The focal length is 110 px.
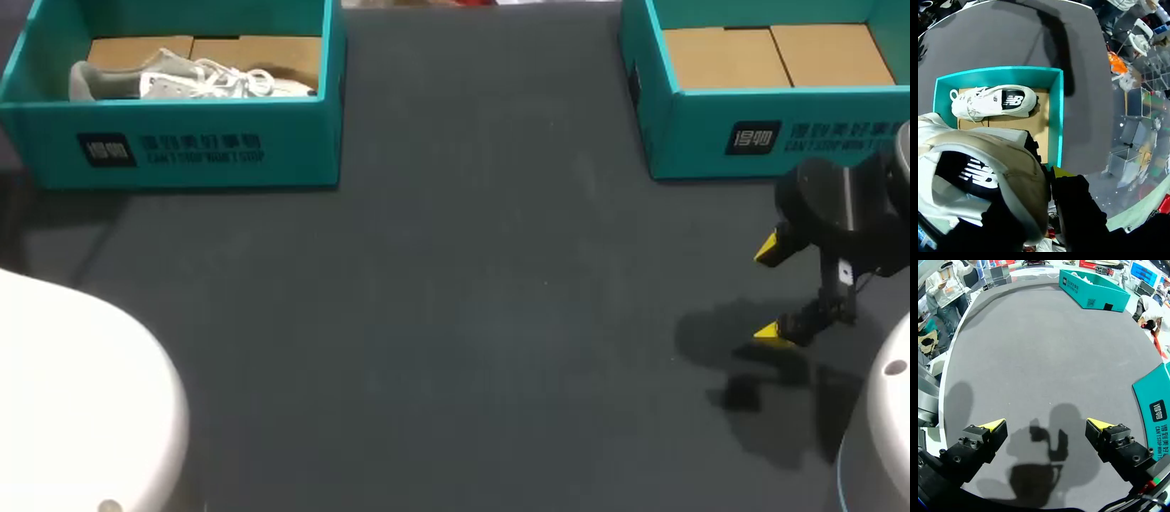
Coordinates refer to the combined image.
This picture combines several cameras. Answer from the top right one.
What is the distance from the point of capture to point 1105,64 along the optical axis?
395 millimetres

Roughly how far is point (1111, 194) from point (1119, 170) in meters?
0.730

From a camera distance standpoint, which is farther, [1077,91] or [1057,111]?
[1077,91]

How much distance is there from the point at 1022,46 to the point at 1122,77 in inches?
61.06

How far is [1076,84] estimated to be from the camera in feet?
1.266

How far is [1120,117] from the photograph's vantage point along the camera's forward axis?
1.327m

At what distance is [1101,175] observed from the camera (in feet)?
4.473

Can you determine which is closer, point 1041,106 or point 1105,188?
point 1041,106

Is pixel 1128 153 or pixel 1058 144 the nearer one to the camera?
pixel 1058 144

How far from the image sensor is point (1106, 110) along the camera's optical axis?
0.412 meters

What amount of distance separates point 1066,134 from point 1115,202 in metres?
2.327

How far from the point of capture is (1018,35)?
0.337 metres

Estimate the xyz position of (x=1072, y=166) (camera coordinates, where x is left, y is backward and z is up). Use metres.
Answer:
(-0.111, -0.413, -0.163)

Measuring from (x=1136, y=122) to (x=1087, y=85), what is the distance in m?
1.678

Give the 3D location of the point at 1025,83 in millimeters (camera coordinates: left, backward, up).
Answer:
(59, -325, 131)

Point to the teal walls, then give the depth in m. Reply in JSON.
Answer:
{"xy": [1058, 121], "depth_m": 0.266}

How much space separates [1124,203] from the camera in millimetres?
1559

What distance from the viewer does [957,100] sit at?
26.9 cm
